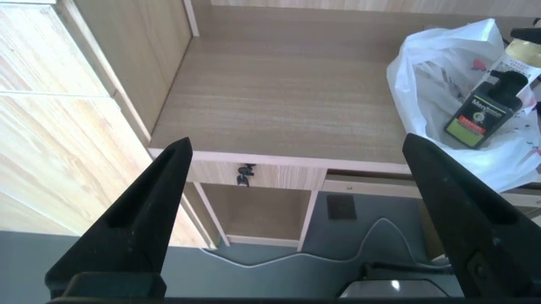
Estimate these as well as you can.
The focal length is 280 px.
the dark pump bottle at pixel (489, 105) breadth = 63 mm.
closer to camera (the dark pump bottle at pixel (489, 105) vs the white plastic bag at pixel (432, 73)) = The dark pump bottle.
